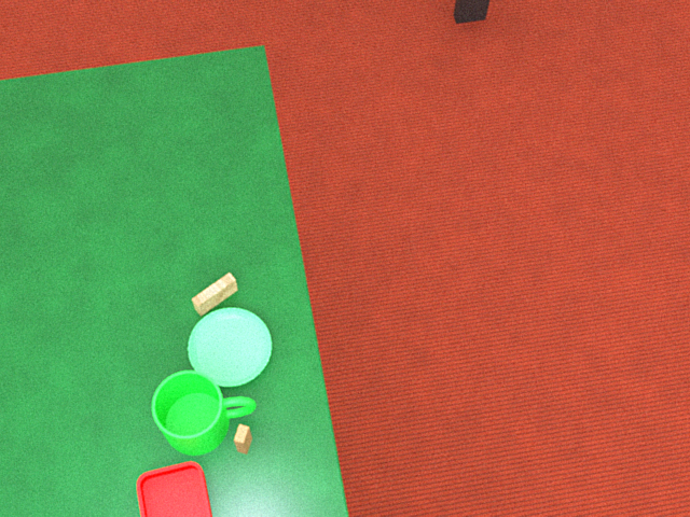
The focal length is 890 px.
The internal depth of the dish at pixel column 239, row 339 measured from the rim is 1.2 centimetres.
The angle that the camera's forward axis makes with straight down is 25 degrees.
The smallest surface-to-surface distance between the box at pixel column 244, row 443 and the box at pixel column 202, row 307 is 17.0 centimetres.
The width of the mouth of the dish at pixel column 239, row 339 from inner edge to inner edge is 10.3 centimetres.
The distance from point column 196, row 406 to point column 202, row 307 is 12.7 centimetres.
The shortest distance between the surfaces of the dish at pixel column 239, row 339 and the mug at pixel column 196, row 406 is 1.0 centimetres.
